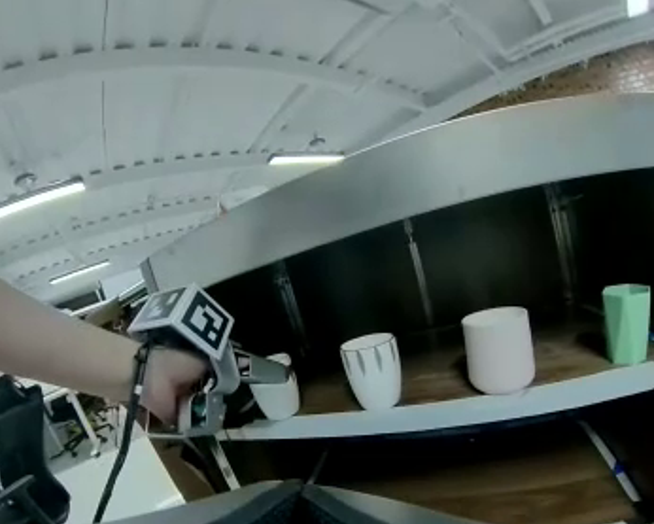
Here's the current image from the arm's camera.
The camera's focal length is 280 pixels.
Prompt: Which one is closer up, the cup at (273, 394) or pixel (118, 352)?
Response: pixel (118, 352)

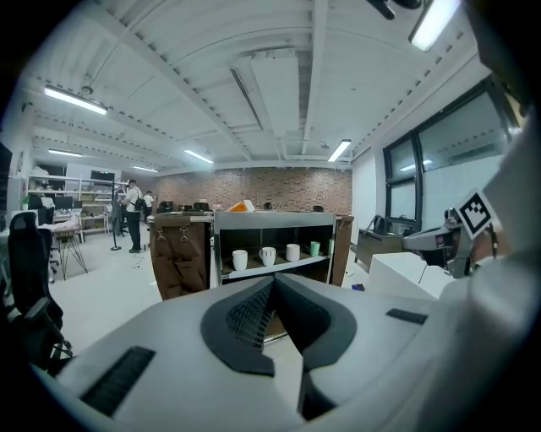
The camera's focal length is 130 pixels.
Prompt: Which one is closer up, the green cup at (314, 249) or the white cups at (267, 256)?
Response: white cups

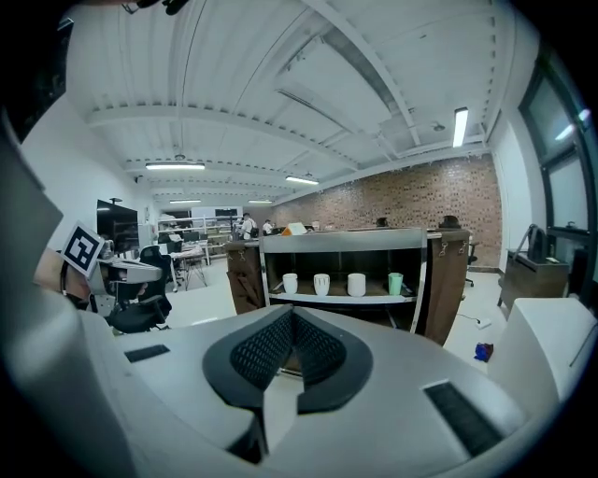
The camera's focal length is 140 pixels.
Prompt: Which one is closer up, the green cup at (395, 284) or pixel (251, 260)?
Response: green cup at (395, 284)

